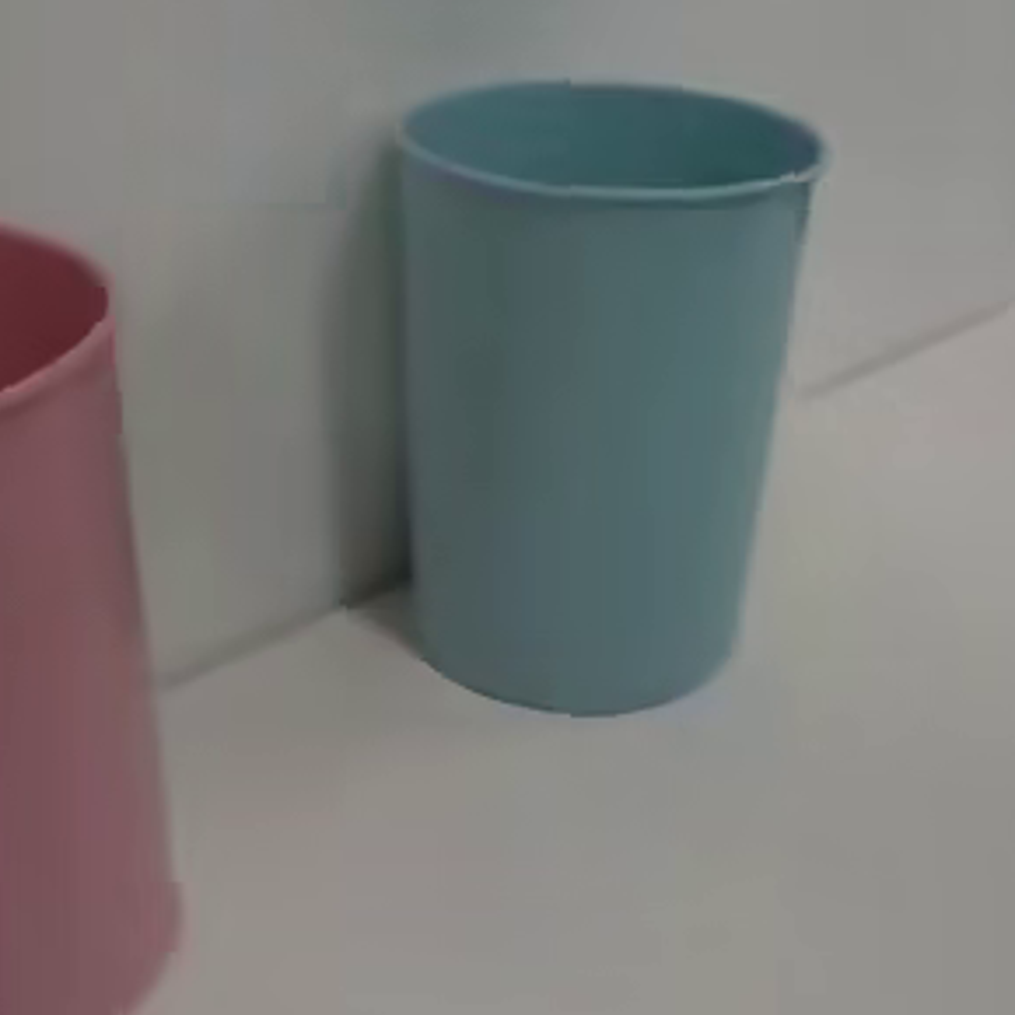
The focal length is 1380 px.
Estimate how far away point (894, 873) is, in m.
0.509
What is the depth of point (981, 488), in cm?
76.8
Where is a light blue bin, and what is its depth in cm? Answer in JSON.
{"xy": [593, 334], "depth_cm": 48.1}
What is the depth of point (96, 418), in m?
0.348
